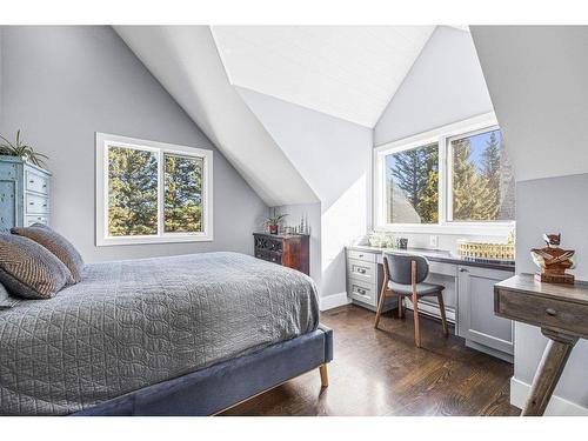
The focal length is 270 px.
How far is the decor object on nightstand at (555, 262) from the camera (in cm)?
136.0
